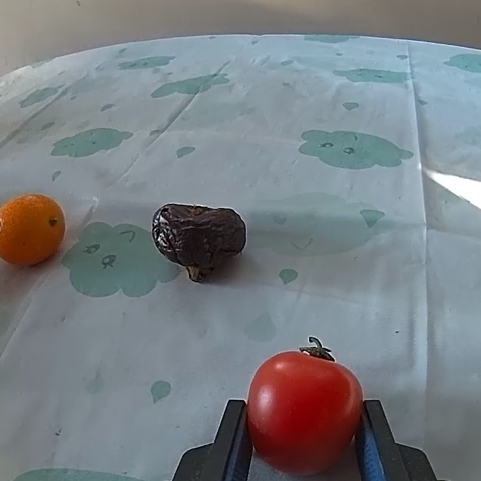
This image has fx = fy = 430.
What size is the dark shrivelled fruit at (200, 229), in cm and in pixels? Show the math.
Physical size ~ 3.0 cm
Edge pixels: (169, 261), (223, 207)
Size in the image = sqrt((223 - 169)**2 + (261 - 207)**2) = 76 px
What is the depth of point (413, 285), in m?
0.166
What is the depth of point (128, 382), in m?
0.141
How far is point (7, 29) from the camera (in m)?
0.613
